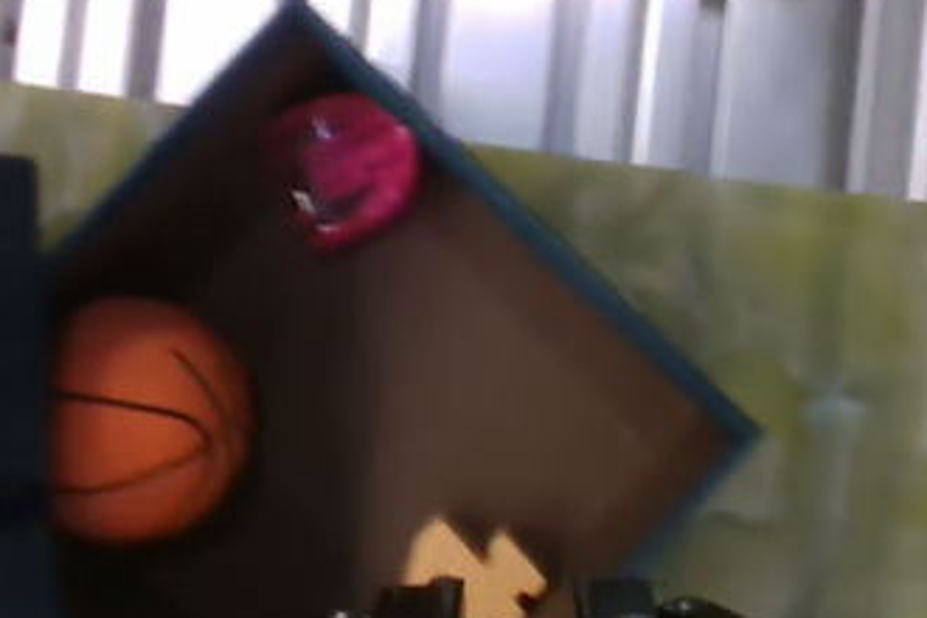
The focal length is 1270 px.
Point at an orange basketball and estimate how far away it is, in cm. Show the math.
Pixel: (150, 383)
Endpoints: (151, 301), (151, 537)
Size in the image = 537 − 301 = 236 px
Actual size ≈ 5.6 cm
Distance = focal length × actual size / size in the image = 1270 × 5.6 / 236 = 30.1 cm
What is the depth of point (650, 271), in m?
0.356
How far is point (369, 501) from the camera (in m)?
0.350
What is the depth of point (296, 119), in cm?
33.7
